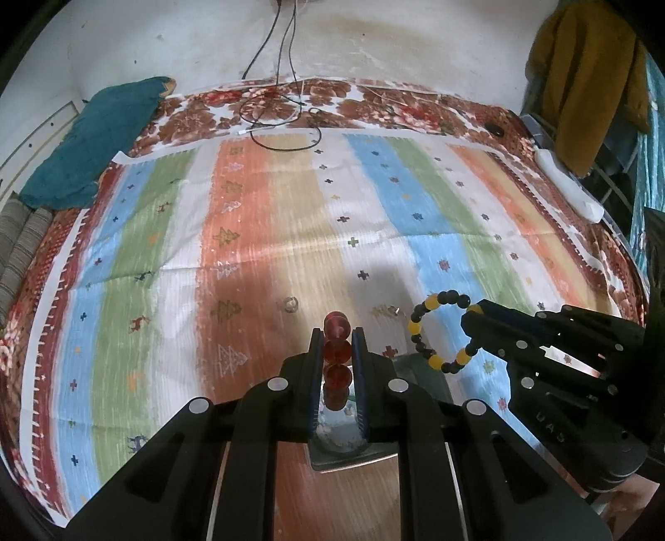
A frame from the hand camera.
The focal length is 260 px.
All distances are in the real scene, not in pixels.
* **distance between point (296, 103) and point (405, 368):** 82.0 cm
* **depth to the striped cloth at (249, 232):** 38.9 cm
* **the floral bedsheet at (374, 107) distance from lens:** 74.6 cm
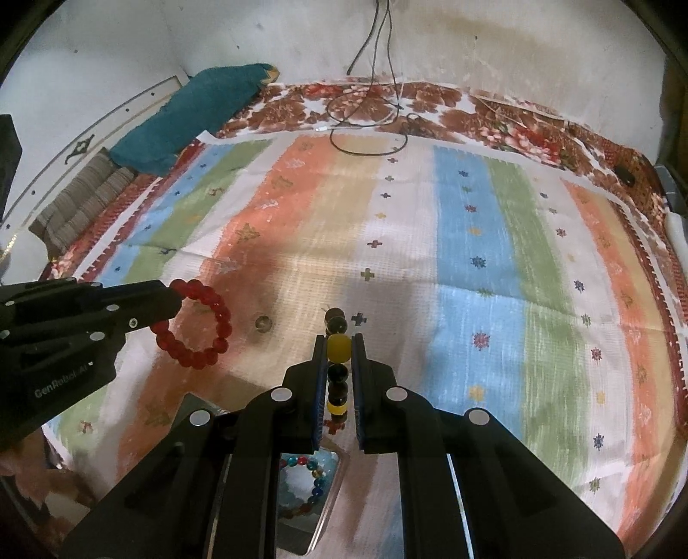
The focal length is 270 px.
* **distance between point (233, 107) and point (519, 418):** 105.7 cm
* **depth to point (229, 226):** 40.0 cm
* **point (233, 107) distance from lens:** 70.8 cm
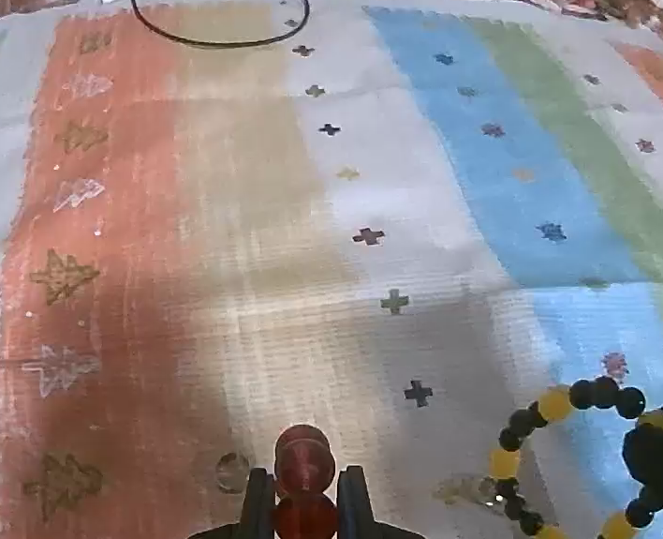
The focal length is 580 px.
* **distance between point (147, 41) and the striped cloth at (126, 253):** 26.6 cm
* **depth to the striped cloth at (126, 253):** 34.5 cm
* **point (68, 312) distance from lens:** 31.1 cm
